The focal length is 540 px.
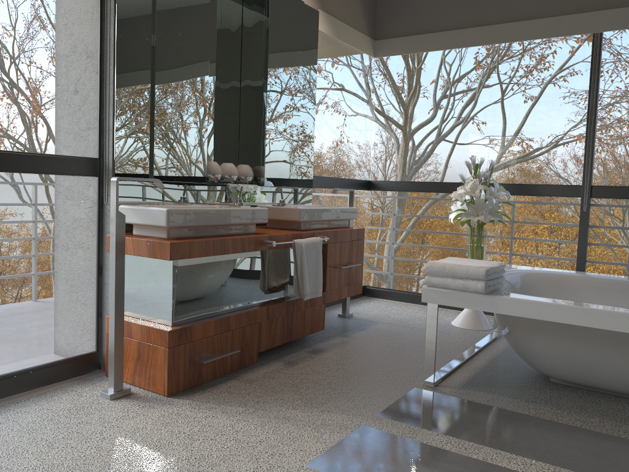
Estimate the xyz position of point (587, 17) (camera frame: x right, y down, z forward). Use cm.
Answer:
(199, -155, 396)

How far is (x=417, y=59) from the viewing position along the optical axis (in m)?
15.8

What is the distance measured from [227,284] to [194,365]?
45 centimetres

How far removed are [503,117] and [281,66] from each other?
43.0 ft

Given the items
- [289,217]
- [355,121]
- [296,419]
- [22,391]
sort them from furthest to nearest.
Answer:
[355,121], [289,217], [22,391], [296,419]

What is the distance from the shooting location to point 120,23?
2.67 meters

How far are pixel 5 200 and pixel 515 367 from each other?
376 cm

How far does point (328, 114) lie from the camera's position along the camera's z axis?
6.53 meters

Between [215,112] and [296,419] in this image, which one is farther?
[215,112]

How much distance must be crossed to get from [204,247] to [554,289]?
7.27 feet

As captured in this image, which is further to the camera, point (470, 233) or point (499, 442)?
point (470, 233)

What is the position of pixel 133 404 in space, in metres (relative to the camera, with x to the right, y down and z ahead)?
(-0.79, 0.76, 2.38)

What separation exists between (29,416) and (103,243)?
883mm

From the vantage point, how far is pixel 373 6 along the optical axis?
4.83 m

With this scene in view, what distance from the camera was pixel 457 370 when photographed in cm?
302

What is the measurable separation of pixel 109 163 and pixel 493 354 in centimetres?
247

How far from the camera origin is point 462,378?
288 centimetres

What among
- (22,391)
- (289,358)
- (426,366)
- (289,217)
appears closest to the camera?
(22,391)

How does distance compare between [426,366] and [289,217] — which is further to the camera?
[289,217]

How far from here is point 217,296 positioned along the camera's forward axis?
9.12ft

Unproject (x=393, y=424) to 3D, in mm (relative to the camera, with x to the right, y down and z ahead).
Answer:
(330, 810, 2277)

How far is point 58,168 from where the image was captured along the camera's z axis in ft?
8.32

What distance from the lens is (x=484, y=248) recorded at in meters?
4.01
